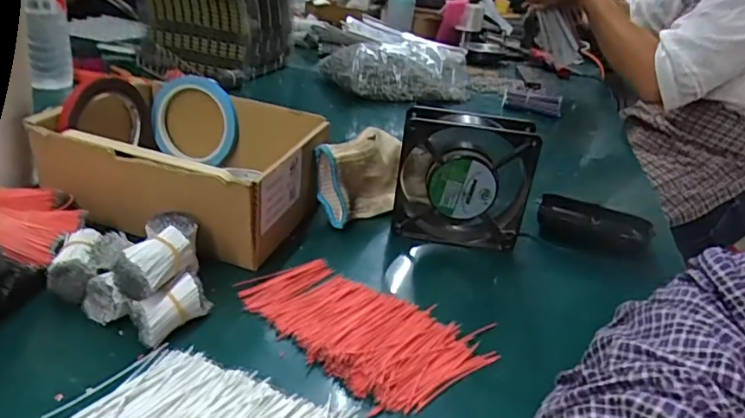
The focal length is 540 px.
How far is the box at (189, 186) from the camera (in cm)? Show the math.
Endpoints: (23, 127), (315, 195)
Actual span ≈ 28.6 cm
Apparent span = sqrt((315 - 23)^2 + (195 - 127)^2) = 300 px
Depth = focal length * actual span / apparent span = 540 * 28.6 / 300 = 51.5 cm
